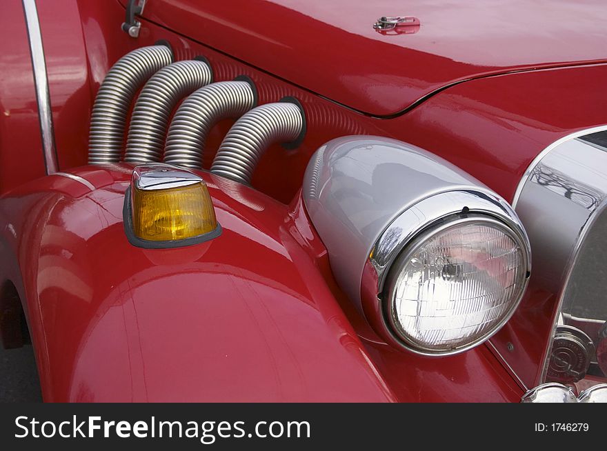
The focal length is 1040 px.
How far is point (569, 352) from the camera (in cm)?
125.4
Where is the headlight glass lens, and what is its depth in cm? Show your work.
Location: (456, 285)
Edge pixels: (396, 334), (515, 235)
Apparent span = sqrt((515 - 396)**2 + (334 - 235)**2) = 155 px
True span ~ 17.4 cm
Distance from the camera = focal length * true span / apparent span = 1040 * 17.4 / 155 = 116.7 cm
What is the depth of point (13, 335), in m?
1.583
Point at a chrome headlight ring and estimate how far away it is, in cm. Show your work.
Location: (417, 238)
Edge pixels: (367, 318), (501, 199)
Apparent span = sqrt((501 - 367)**2 + (318 - 199)**2) = 179 px
True span ~ 20.2 cm
Distance from the camera = focal length * true span / apparent span = 1040 * 20.2 / 179 = 117.4 cm
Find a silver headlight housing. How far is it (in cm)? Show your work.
Location: (405, 221)
Edge pixels: (319, 150), (503, 324)
Apparent span = sqrt((503 - 319)**2 + (324 - 150)**2) = 253 px
True span ~ 29.0 cm
Distance from the camera = focal length * true span / apparent span = 1040 * 29.0 / 253 = 119.2 cm
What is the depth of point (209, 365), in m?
1.055
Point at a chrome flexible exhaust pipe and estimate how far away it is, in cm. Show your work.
Location: (120, 100)
Edge pixels: (90, 163), (150, 46)
Apparent span = sqrt((150 - 90)**2 + (163 - 46)**2) = 131 px
True span ~ 24.6 cm
Distance from the camera = focal length * true span / apparent span = 1040 * 24.6 / 131 = 195.3 cm
